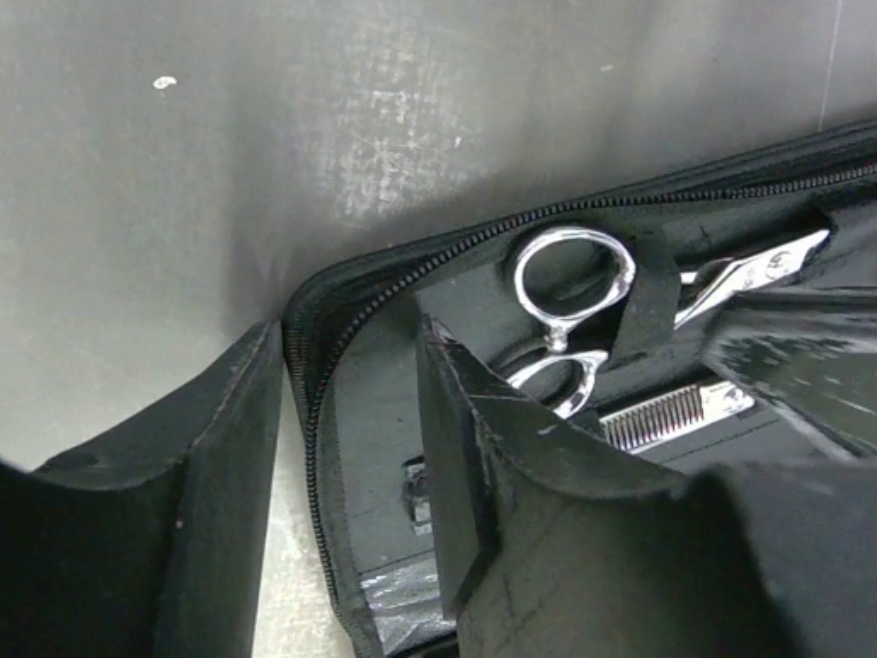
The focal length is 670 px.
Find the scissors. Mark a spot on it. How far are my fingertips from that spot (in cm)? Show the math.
Where the fingertips would meet: pixel (346, 336), depth: about 14.9 cm
Scissors: pixel (729, 275), depth: about 16.6 cm
Forward = object depth - fingertip depth = 16.6 - 14.9 = 1.7 cm
Right of the fingertips: about 9.6 cm
Down from the fingertips: about -1.3 cm
Total distance = sqrt(forward^2 + right^2 + down^2) = sqrt(1.7^2 + 9.6^2 + (-1.3)^2) = 9.8 cm
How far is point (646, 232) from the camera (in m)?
0.16
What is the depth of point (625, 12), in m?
0.15
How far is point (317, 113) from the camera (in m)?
0.14
